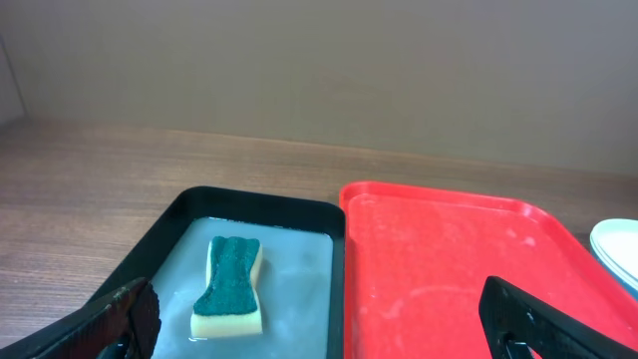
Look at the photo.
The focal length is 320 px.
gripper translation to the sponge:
left by 72mm / down by 130mm / forward by 110mm
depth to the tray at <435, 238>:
405mm
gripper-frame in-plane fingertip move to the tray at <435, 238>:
right by 145mm / down by 172mm
